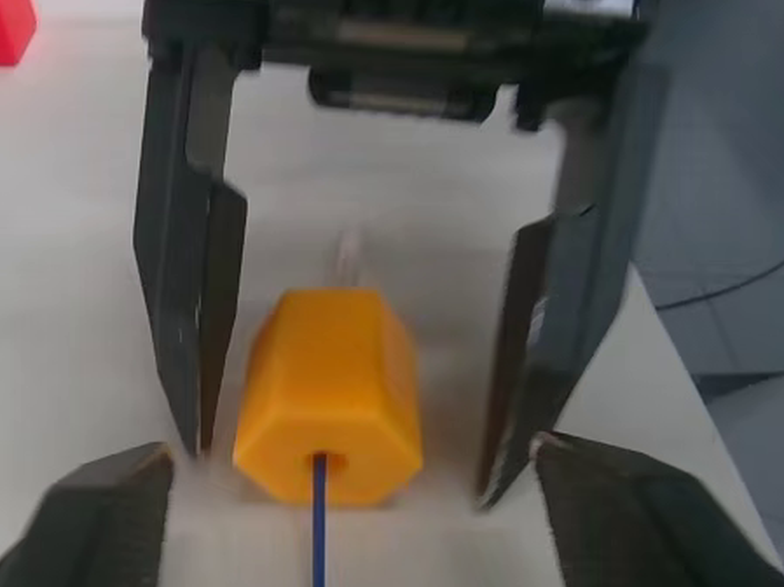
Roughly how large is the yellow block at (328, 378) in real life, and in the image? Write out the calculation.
Real size ≈ 3.9 cm
Edge pixels: (328, 287), (328, 504)
Size in the image = 504 − 287 = 217 px
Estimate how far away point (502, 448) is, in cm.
11.7
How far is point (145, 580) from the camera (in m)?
0.081
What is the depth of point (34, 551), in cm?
6.5
